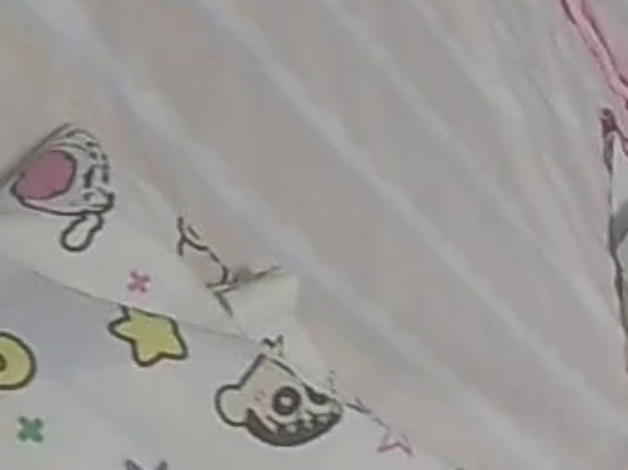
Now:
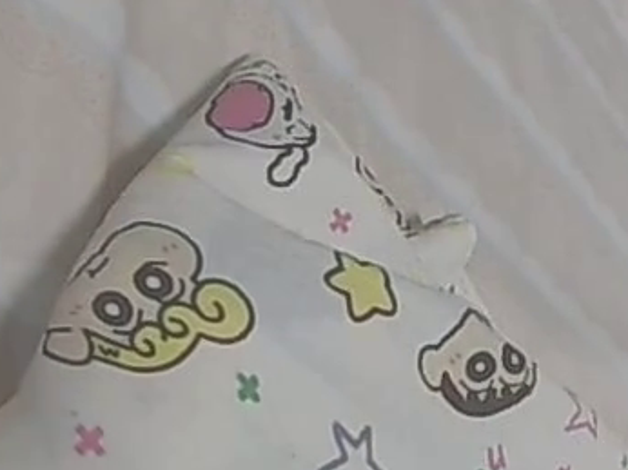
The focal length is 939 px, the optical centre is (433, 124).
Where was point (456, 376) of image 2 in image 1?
[261, 411]
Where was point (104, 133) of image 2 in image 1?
out of view
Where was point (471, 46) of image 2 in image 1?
[304, 99]
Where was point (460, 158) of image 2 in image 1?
[291, 210]
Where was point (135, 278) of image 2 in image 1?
out of view
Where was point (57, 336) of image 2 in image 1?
out of view
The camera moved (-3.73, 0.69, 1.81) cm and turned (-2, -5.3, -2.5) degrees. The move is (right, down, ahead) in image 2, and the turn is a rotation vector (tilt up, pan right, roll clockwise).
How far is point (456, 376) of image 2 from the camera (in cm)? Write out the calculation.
Match in image 1: (261, 411)
Lens distortion: too large to triangulate
Depth by eye: about 26.9 cm
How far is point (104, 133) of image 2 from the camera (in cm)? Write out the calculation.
Match in image 1: out of view, so can't triangulate
Depth by eye: about 26.0 cm
